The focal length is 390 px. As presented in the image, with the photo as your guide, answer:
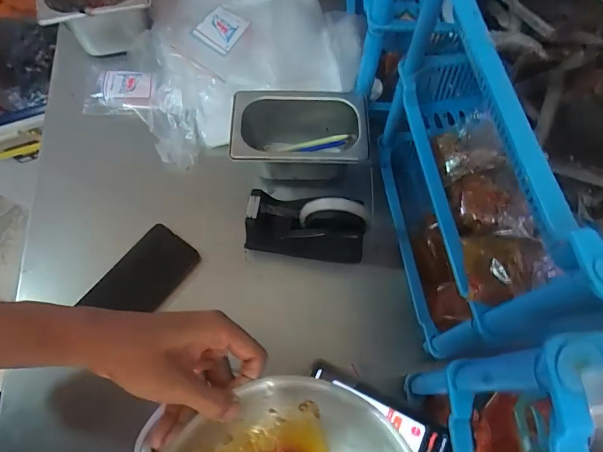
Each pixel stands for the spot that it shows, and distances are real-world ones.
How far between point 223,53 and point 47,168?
0.331 metres

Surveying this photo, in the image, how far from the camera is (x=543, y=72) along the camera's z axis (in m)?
0.276

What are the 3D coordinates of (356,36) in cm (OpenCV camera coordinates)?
(8.7, -29.7, 61.6)

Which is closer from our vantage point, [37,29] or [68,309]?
[68,309]

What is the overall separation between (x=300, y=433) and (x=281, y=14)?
618 millimetres

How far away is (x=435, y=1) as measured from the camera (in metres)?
0.369

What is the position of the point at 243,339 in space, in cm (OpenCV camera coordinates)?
(-4.5, 8.8, 30.5)

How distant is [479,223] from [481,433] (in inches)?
7.00

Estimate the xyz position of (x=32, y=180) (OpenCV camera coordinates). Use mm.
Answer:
(-792, -135, 1169)

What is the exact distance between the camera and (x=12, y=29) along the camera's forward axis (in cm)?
129.5

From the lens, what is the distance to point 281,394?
0.316m

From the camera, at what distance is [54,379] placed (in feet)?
1.541

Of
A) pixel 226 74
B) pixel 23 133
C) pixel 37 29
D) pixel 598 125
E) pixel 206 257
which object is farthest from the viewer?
pixel 37 29

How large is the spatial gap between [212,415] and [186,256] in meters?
0.276

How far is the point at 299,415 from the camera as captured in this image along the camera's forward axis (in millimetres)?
330

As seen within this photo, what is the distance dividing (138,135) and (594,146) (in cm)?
57.1

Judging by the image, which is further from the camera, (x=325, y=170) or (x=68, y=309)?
(x=325, y=170)

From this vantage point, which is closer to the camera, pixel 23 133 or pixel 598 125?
pixel 598 125

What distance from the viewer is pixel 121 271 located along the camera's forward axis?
1.677ft

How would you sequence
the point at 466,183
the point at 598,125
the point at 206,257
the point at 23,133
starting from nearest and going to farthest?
the point at 598,125 < the point at 466,183 < the point at 206,257 < the point at 23,133

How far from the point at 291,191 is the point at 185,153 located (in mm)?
166

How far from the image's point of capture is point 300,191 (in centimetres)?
60.1

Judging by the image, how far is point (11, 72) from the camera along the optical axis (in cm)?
140.4
